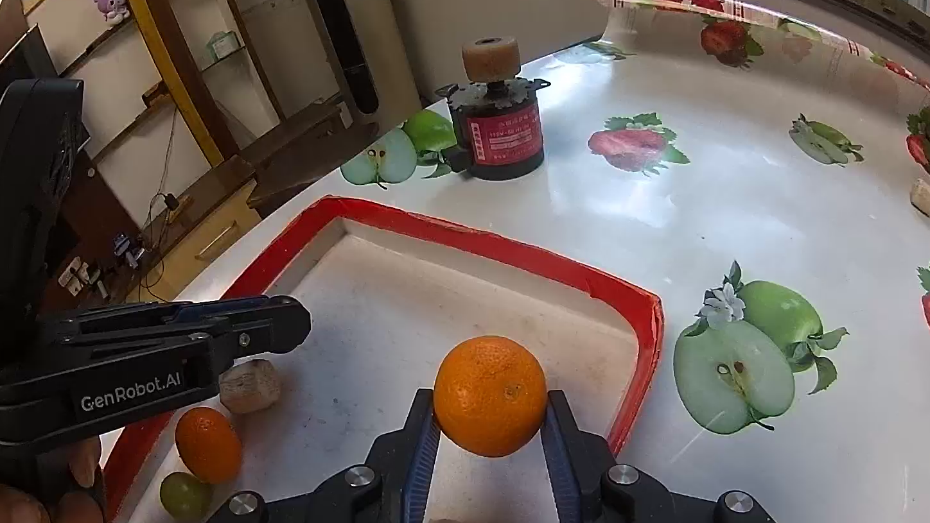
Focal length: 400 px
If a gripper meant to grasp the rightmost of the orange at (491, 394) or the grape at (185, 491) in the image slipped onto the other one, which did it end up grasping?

The grape.

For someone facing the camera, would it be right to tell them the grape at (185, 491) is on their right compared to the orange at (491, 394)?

Yes.

